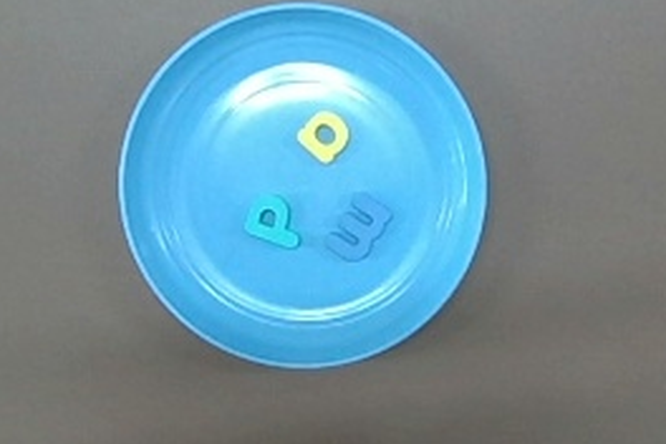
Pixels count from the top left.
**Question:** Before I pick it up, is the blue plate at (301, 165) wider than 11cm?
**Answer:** Yep

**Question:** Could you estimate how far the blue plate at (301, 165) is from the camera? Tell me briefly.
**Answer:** Along the camera's viewing axis, the blue plate at (301, 165) is 54.3cm out.

